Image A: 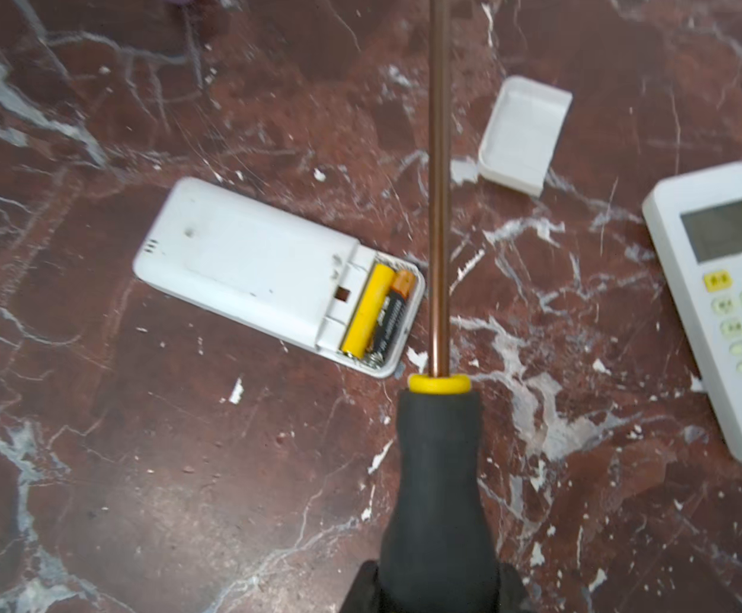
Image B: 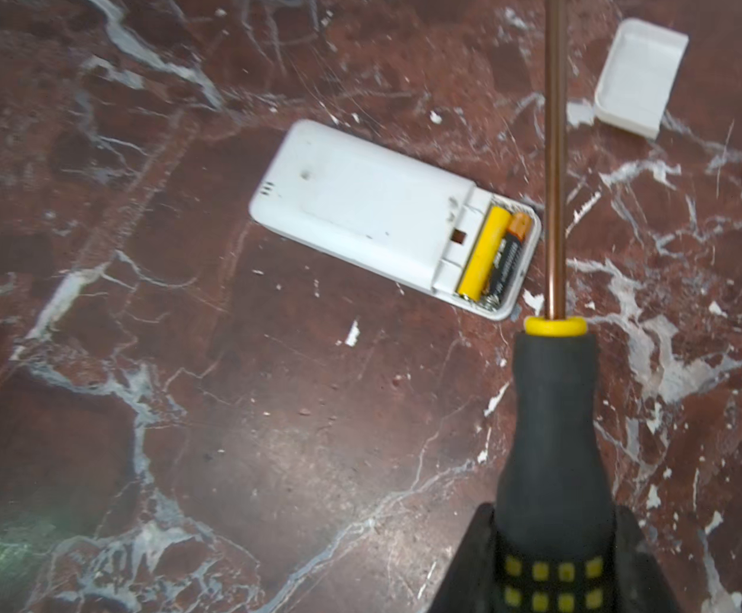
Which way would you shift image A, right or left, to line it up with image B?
right
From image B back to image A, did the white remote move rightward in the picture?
no
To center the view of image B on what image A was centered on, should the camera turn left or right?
right
